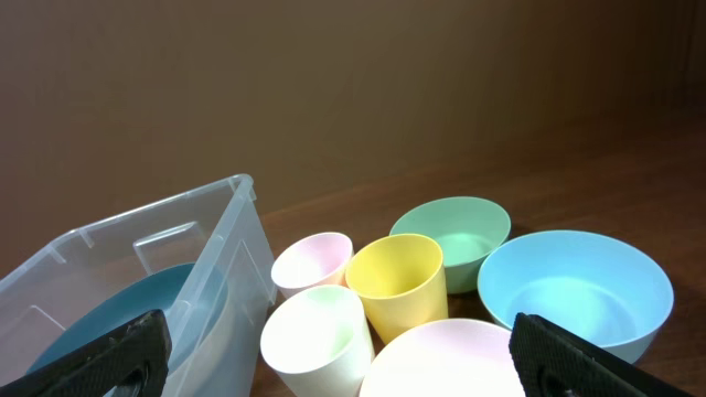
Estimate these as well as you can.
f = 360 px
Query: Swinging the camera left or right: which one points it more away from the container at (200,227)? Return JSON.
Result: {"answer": "right"}
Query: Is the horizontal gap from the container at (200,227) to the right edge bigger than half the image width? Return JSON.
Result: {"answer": "yes"}
